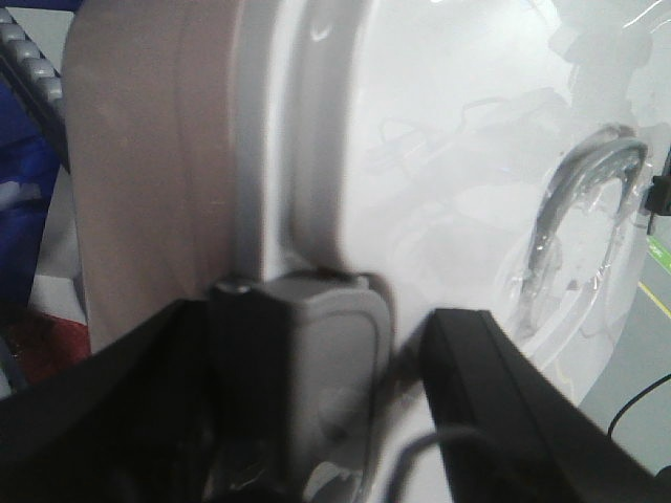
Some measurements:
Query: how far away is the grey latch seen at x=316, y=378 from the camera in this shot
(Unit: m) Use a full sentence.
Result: The distance from the camera to the grey latch seen at x=316, y=378 is 0.090 m.
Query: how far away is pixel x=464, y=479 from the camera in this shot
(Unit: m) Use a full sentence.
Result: The distance from the camera to pixel x=464, y=479 is 0.081 m.
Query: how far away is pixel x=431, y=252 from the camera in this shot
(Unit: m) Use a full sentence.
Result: The distance from the camera to pixel x=431, y=252 is 0.115 m.
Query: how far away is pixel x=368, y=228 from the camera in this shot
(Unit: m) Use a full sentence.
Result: The distance from the camera to pixel x=368, y=228 is 0.096 m.
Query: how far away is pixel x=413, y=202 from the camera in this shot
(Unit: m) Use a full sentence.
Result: The distance from the camera to pixel x=413, y=202 is 0.106 m.
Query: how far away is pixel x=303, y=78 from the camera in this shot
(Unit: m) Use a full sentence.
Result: The distance from the camera to pixel x=303, y=78 is 0.085 m.
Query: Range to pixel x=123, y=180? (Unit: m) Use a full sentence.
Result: In camera coordinates, pixel x=123, y=180 has a depth of 0.106 m.
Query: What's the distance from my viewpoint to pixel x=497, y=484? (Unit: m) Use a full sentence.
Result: The camera sees pixel x=497, y=484 at a depth of 0.067 m.
